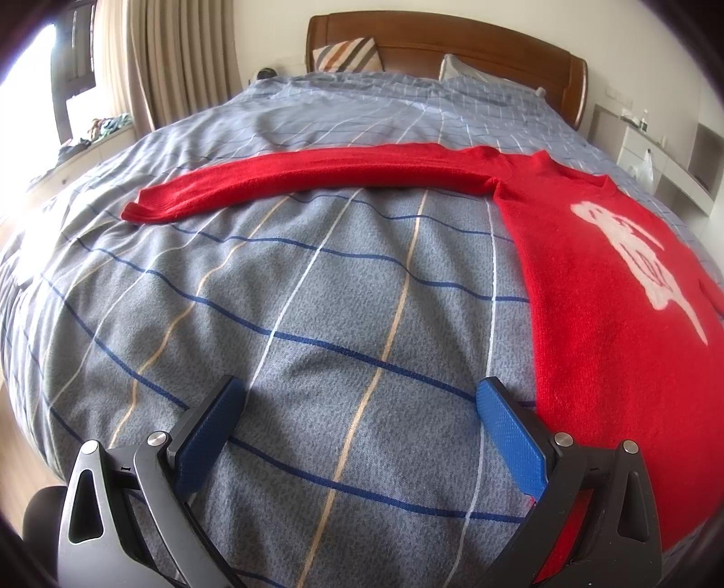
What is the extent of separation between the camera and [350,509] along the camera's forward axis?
0.07 m

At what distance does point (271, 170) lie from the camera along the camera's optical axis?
0.21m

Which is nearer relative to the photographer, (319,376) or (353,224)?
(319,376)

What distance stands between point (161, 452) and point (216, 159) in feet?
1.10

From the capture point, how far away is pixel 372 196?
0.19 m

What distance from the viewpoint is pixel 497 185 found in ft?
0.63

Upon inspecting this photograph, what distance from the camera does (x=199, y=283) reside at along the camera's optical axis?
0.13 m

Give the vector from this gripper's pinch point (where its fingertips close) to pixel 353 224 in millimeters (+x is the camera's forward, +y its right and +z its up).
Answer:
(29, -2, 79)

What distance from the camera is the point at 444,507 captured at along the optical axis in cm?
6.9

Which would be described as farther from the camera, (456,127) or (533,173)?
(456,127)

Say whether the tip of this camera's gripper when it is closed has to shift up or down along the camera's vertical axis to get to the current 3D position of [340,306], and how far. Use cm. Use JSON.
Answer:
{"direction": "up", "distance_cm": 3.2}

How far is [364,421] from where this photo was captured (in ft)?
0.29

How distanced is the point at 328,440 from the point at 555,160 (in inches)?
19.95

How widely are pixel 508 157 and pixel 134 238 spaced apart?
42.8 cm

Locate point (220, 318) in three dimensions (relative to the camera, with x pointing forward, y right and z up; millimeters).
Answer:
(113, -61, -8)

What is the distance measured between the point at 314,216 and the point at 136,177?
32.0 centimetres

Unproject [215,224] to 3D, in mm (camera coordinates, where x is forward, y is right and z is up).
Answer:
(173, -100, 53)

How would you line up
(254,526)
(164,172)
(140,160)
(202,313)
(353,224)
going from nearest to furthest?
1. (254,526)
2. (202,313)
3. (353,224)
4. (164,172)
5. (140,160)

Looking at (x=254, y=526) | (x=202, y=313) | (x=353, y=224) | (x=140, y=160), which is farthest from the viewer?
(x=140, y=160)

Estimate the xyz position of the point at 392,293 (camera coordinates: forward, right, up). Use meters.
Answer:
(0.124, 0.015, 0.003)

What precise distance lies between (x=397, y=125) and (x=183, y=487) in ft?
1.51

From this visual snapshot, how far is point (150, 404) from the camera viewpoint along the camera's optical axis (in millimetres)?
84

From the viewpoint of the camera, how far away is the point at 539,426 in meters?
0.07

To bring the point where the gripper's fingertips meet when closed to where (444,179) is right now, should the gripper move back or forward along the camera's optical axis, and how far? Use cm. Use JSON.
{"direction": "forward", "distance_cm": 6.6}

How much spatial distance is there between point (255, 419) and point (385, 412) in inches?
1.80

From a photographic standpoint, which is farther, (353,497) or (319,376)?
(319,376)

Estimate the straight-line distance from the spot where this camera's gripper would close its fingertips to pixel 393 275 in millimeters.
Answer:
50
